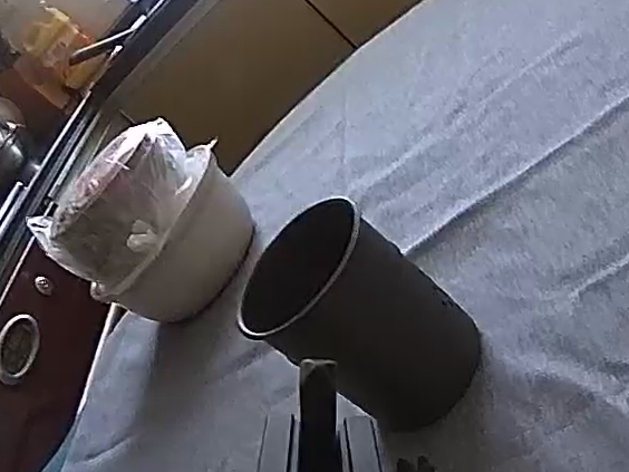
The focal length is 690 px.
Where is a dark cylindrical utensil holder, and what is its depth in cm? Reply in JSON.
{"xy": [331, 290], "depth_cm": 29.4}
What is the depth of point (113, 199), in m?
0.581
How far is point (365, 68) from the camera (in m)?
0.725
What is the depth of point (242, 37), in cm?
124.0
